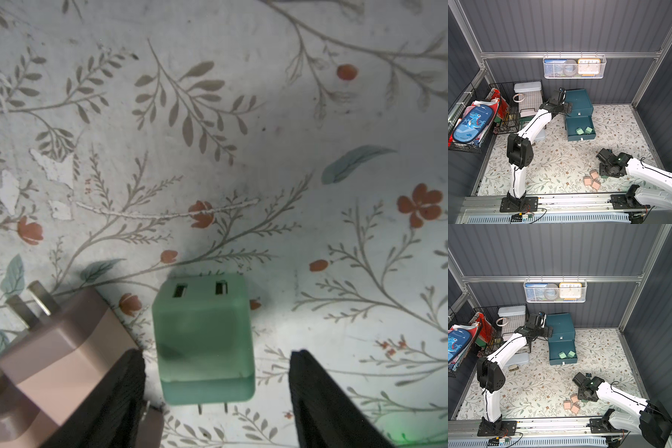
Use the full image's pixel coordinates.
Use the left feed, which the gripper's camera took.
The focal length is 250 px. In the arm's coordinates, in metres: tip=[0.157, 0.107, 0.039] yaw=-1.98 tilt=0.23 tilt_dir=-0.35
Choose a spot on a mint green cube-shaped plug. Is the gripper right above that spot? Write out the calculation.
Mint green cube-shaped plug: pixel (203, 336)
Going straight down, the gripper lands at: (223, 353)
Gap right in the picture: about -0.008 m
Gap up in the picture: about 0.005 m
Picture right, in the arm's axes = (cos(yaw), sin(yaw)) = (cos(-1.98), sin(-1.98)) = (-0.398, -0.917)
Picture up, in the arm's axes = (-sin(yaw), cos(yaw)) = (0.917, -0.398)
Move = gap right * picture right + gap up * picture up = -0.008 * (-0.398, -0.917) + 0.005 * (0.917, -0.398) = (0.008, 0.005) m
Goal = tip + move = (0.157, 0.107) + (0.008, 0.005) = (0.165, 0.112) m
Length of the move = sqrt(0.008^2 + 0.005^2) = 0.009 m
Lined up (within 0.02 m)? 0.009 < 0.02, so yes
